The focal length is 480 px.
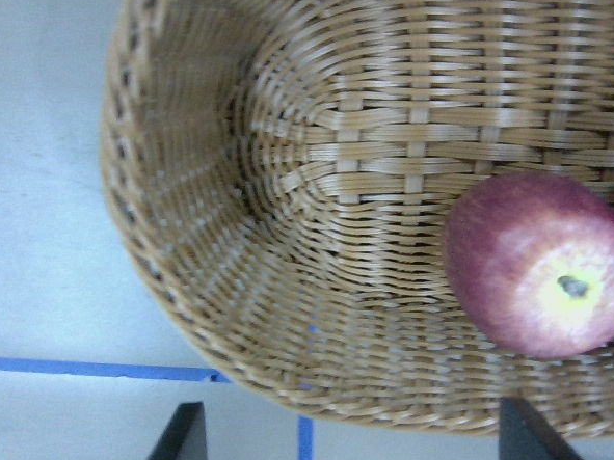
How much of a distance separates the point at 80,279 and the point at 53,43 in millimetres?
127

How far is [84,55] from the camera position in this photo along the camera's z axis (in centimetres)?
23.6

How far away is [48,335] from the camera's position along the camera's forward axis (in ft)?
0.959

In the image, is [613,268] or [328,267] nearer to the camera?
[613,268]

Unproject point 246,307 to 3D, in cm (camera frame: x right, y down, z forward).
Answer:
(-2.9, 3.7, 23.2)

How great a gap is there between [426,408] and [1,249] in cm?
24.5

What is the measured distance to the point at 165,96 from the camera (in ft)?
0.624

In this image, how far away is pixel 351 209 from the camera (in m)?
0.248

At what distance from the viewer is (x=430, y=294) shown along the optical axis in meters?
0.263

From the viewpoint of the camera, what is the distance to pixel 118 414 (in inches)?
12.24

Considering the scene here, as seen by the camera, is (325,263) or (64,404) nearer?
(325,263)

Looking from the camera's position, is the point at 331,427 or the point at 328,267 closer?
the point at 328,267

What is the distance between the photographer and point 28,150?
0.832 ft

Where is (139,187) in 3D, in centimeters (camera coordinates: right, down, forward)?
(-6.5, -1.7, 19.0)

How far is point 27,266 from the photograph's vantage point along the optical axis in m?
0.277

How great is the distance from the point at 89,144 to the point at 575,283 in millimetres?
233

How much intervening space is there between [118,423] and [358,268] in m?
0.191

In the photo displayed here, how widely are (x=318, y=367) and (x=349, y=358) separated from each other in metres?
0.017

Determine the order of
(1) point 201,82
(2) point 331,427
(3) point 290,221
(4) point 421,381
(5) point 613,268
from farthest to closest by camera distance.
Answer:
1. (2) point 331,427
2. (3) point 290,221
3. (4) point 421,381
4. (1) point 201,82
5. (5) point 613,268

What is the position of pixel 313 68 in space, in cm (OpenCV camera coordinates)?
(0.3, -7.6, 22.8)

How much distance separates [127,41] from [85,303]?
0.171 m

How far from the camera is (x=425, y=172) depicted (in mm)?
238

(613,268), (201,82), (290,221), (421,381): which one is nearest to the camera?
(613,268)
